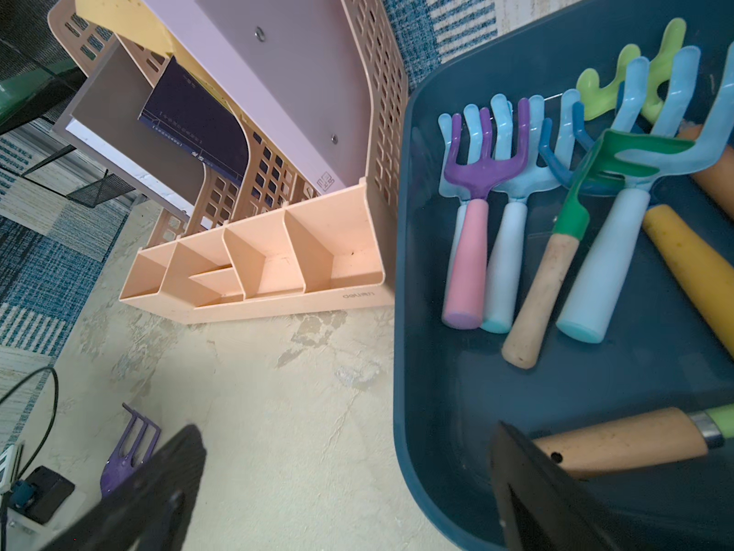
what is distance between the spot at (35, 227) and the spot at (193, 85)
Use mm.
548
How far apart are the spot at (646, 199) and the spot at (365, 318) in real space, point to point (mm)?
226
The spot at (418, 108) vs the spot at (646, 199): is the first one nearer the camera?
no
Looking at this photo, what's the depth of the spot at (419, 402) (mm)?
204
